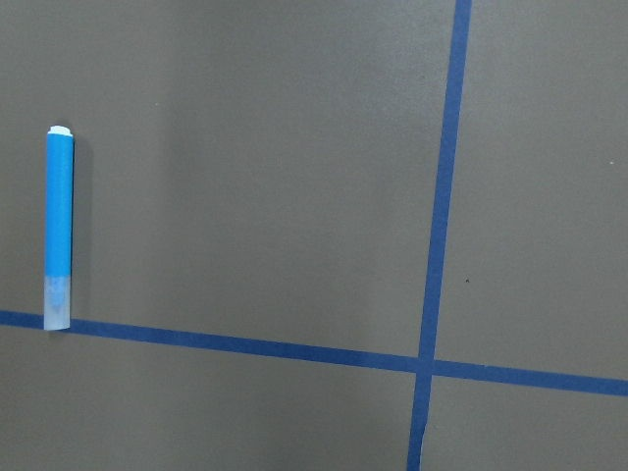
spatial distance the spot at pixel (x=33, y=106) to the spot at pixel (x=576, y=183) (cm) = 36
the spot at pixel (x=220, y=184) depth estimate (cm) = 30
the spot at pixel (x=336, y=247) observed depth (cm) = 29
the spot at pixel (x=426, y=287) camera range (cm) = 29
